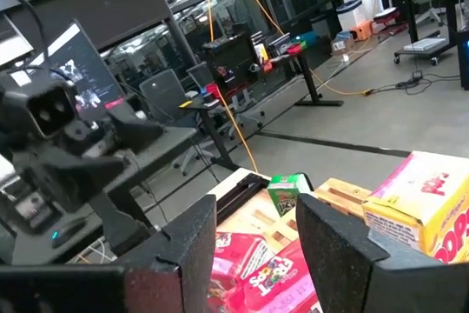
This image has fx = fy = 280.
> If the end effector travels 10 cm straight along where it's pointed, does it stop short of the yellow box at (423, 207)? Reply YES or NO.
NO
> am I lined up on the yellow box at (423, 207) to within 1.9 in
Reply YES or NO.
NO
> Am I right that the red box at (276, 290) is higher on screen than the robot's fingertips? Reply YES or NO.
NO
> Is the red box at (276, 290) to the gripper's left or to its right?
Right
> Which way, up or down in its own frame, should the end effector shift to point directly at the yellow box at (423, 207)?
Down
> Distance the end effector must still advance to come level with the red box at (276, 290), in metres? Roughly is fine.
0.03 m
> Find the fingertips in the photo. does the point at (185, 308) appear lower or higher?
Lower
